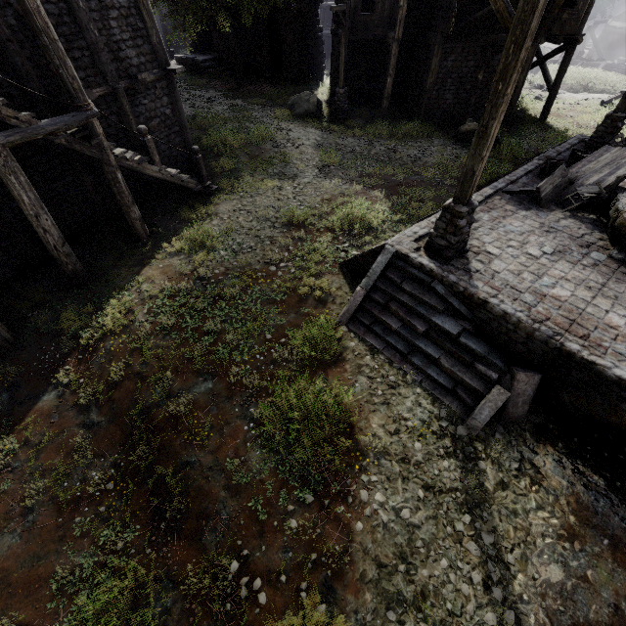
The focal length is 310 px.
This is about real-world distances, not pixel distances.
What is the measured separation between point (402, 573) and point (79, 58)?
14.9m

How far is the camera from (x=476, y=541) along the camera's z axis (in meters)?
4.94

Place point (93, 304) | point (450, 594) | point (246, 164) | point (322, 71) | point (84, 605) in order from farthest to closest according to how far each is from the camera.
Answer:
point (322, 71), point (246, 164), point (93, 304), point (84, 605), point (450, 594)

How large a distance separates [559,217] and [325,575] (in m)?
10.1

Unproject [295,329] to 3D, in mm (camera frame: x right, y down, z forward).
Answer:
(-407, 383, 7438)

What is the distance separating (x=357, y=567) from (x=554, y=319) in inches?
223

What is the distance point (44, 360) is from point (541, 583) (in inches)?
423

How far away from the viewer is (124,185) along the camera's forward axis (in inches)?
367

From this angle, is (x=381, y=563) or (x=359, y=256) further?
(x=359, y=256)

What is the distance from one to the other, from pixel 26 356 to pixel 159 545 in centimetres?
571

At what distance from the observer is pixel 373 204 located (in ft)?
39.8

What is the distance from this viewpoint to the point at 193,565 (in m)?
5.13

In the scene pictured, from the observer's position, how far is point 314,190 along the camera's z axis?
13.1 meters

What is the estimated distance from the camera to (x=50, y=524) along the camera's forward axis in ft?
18.1

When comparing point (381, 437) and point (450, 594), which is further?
point (381, 437)

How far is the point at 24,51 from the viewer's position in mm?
8219

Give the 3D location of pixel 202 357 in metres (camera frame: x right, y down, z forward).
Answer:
(-2.59, 1.05, 7.37)

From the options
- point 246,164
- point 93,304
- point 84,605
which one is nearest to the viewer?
point 84,605

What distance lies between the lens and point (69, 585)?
16.4 feet

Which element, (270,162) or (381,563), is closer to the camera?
(381,563)

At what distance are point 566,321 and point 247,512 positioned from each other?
686 centimetres

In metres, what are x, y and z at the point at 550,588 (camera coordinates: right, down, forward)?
(3.45, 4.01, 4.56)

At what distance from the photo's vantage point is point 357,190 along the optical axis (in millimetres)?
12992
